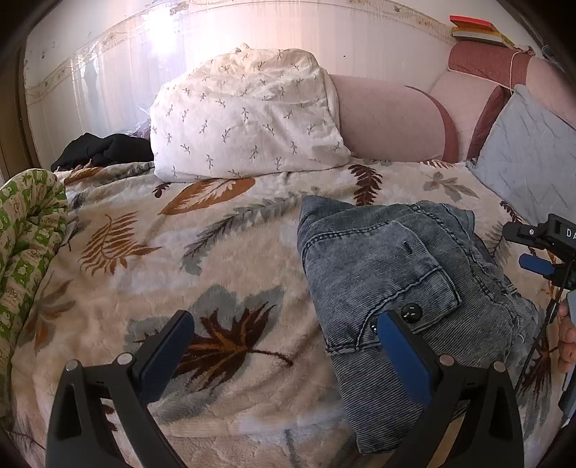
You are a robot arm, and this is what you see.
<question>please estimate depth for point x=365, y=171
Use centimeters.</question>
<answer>38.7cm</answer>
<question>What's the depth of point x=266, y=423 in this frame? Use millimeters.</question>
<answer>111mm</answer>
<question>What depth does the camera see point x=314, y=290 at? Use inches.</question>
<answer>6.4in</answer>
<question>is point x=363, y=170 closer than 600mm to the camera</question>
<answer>yes</answer>
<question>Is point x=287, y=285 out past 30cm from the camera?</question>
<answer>no</answer>
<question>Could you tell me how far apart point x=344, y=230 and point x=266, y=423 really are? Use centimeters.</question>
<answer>17.1cm</answer>
